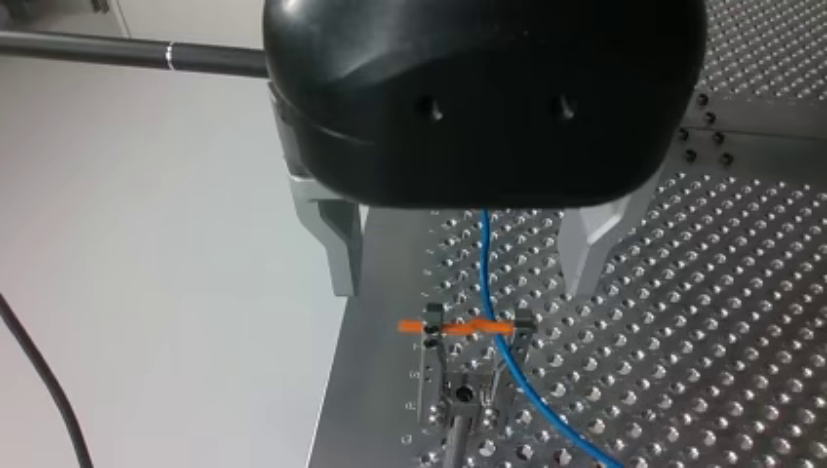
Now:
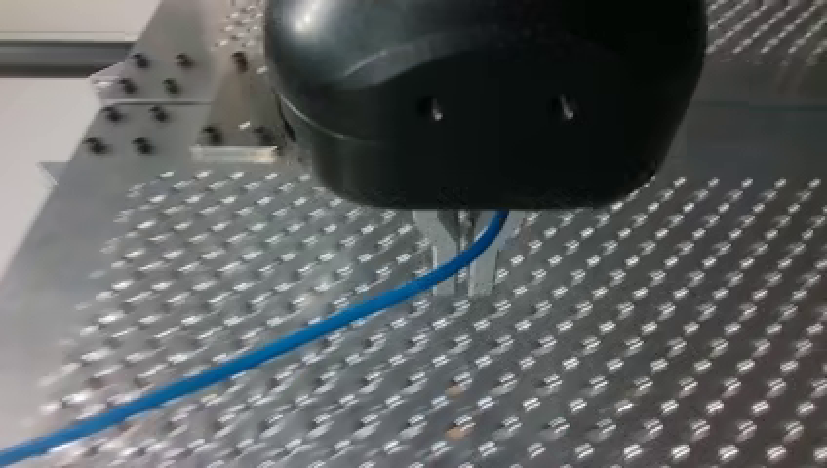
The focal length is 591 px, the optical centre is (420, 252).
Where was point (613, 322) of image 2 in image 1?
[800, 274]
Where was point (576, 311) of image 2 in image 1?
[773, 264]
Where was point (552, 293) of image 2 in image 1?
[755, 252]
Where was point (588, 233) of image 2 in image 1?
[773, 217]
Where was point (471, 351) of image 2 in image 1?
[704, 283]
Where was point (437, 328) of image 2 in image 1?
[678, 267]
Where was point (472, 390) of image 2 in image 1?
[710, 305]
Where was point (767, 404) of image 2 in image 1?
out of view
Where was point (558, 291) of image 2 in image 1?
[759, 251]
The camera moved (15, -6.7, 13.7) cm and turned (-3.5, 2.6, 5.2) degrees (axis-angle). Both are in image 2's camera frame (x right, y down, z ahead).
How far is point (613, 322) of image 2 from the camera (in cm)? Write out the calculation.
Match in image 1: (800, 274)
Lens distortion: small
With the camera's turn undone = (800, 274) rotated by (3.5, -2.6, -5.2) degrees = (762, 205)
Shift in x = 762 - 613 = 149 px
Pixels from centre = 762 - 420 = 342 px
Depth = (focal length * move right - pixels from centre * move ahead) / shift = (591 * 15 - 342 * 13.7) / 149 = (8865 - 4685.4) / 149 = 4179.6 / 149 = 28.1 cm
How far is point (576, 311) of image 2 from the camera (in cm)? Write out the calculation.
Match in image 1: (773, 264)
Lens distortion: small
With the camera's turn undone = (773, 264) rotated by (3.5, -2.6, -5.2) degrees = (736, 198)
Shift in x = 736 - 576 = 160 px
Pixels from centre = 736 - 420 = 316 px
Depth = (focal length * move right - pixels from centre * move ahead) / shift = (591 * 15 - 316 * 13.7) / 160 = (8865 - 4329.2) / 160 = 4535.8 / 160 = 28.3 cm
